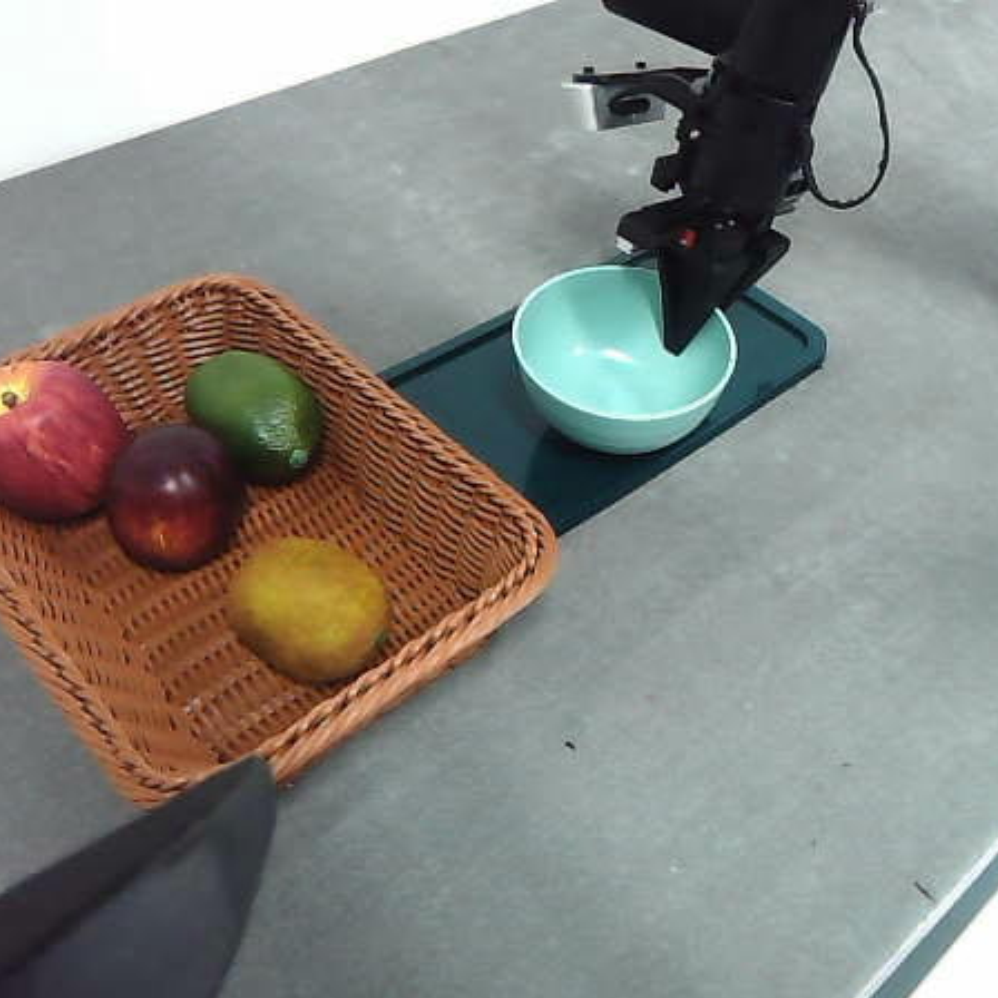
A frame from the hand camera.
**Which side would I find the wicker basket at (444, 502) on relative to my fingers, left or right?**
Left, that's it.

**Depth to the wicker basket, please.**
Roughly 18.9 in from the viewpoint.

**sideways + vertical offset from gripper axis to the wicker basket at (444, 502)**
Move the gripper 3.9 in left and 3.2 in down.

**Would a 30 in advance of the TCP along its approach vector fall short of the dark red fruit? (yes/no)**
No

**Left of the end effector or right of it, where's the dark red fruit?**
For the dark red fruit, it's left.

